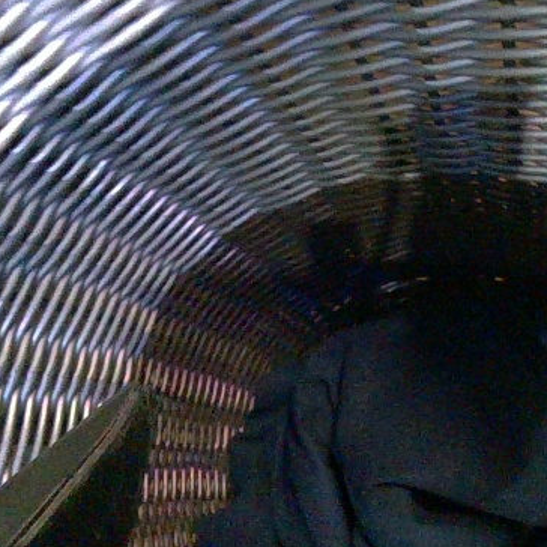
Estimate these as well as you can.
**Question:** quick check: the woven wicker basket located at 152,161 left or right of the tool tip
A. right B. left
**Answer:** B. left

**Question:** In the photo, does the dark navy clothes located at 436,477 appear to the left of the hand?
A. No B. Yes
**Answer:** A. No

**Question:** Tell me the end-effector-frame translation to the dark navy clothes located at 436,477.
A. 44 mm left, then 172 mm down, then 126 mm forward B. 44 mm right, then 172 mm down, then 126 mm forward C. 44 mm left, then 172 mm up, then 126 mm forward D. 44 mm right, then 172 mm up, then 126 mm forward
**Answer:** B. 44 mm right, then 172 mm down, then 126 mm forward

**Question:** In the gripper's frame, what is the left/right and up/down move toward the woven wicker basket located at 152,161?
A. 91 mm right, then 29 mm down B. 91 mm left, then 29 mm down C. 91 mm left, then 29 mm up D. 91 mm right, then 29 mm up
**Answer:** B. 91 mm left, then 29 mm down

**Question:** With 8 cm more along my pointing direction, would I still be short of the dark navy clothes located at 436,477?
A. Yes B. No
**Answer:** A. Yes

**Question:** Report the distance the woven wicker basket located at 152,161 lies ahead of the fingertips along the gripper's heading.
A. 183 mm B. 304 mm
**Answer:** A. 183 mm

